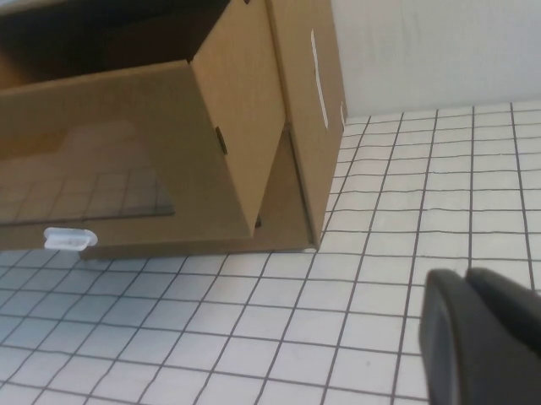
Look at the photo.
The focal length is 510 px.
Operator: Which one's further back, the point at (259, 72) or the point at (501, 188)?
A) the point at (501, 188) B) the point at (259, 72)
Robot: A
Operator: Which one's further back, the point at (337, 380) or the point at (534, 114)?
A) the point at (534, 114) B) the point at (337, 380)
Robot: A
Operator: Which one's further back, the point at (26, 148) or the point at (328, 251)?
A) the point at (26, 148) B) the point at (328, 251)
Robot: B
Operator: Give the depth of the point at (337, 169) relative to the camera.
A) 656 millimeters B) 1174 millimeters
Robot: A
